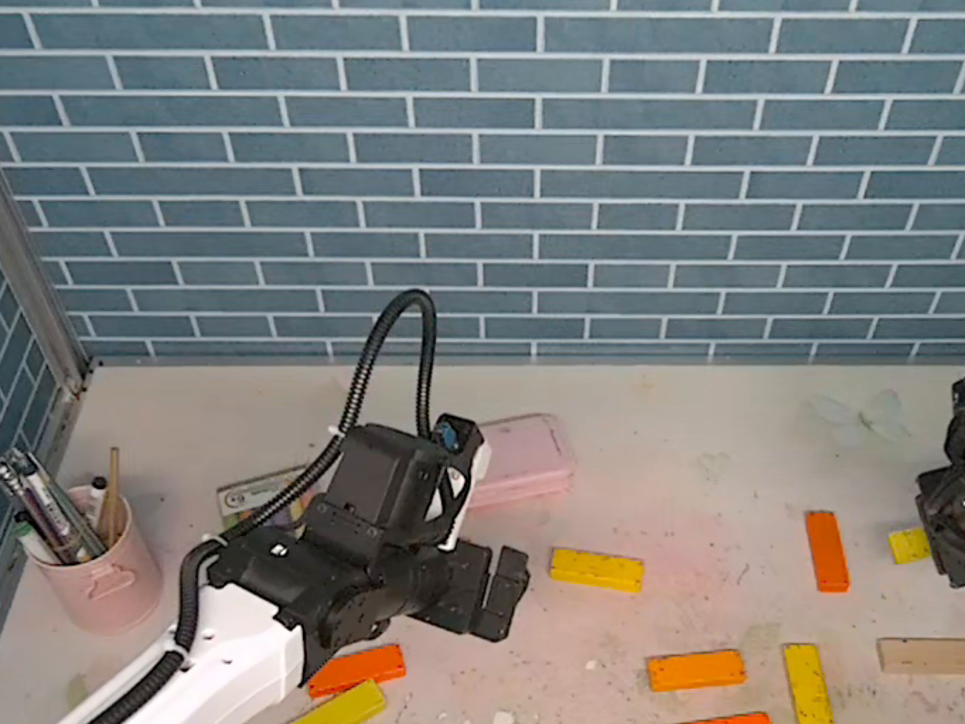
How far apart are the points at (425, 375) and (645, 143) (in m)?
0.446
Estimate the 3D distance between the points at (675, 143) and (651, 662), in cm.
51.2
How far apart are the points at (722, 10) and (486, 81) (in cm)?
22.6
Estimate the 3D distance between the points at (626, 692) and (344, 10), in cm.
67.4
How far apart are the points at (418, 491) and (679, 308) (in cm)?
64.4
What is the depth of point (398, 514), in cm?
64.6
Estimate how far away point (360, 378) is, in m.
0.638
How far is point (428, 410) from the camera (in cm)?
73.1
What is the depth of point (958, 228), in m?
1.135
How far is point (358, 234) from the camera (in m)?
1.134
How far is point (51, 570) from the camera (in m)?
0.942
